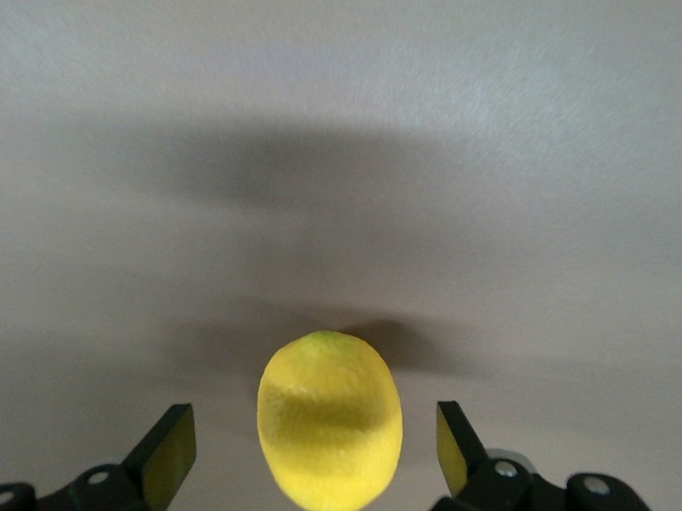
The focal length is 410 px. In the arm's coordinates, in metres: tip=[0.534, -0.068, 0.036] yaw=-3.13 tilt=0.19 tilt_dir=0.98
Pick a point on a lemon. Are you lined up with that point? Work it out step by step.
Lemon: at (330, 415)
Spot straight below the gripper: (316, 407)
Offset right in the image ≈ 0.008 m
Offset up in the image ≈ 0.007 m
Image right, in the arm's axes = (cos(yaw), sin(yaw)) = (cos(-3.13), sin(-3.13)) = (-1.000, -0.012)
Image up, in the arm's axes = (-sin(yaw), cos(yaw)) = (0.012, -1.000)
Move = offset right * image right + offset up * image up = 0.008 * (-1.000, -0.012) + 0.007 * (0.012, -1.000) = (-0.008, -0.007) m
Target = tip + move = (0.534, -0.068) + (-0.008, -0.007) = (0.526, -0.075) m
Length of the move = sqrt((-0.008)^2 + (-0.007)^2) = 0.011 m
Lined up (within 0.02 m)? 0.011 < 0.02, so yes
